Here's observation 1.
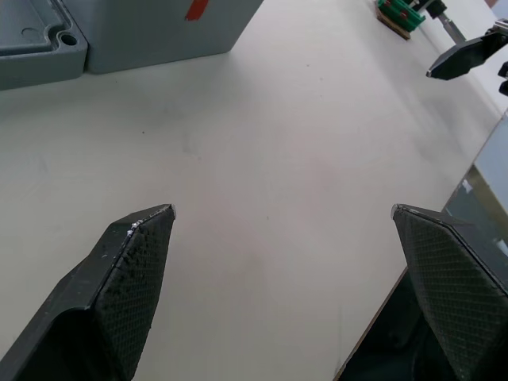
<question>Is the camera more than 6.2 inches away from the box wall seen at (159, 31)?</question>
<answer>No</answer>
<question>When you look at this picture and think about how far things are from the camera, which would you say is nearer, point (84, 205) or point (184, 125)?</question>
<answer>point (84, 205)</answer>
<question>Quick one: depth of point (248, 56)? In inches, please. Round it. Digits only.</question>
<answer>7</answer>
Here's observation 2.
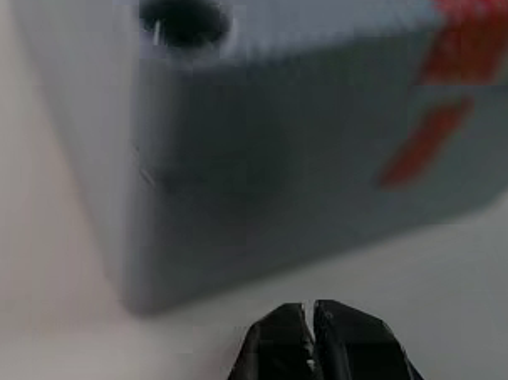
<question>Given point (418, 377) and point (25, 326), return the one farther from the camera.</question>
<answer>point (25, 326)</answer>
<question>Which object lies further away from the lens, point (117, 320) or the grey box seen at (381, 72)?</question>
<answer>point (117, 320)</answer>
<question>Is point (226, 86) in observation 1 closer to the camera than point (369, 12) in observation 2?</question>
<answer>No</answer>
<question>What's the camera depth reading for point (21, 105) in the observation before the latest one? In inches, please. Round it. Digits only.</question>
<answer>4</answer>
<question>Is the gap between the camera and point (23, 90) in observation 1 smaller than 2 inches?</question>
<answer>No</answer>
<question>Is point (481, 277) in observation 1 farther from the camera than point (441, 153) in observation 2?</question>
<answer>No</answer>
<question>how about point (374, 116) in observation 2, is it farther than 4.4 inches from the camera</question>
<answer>No</answer>
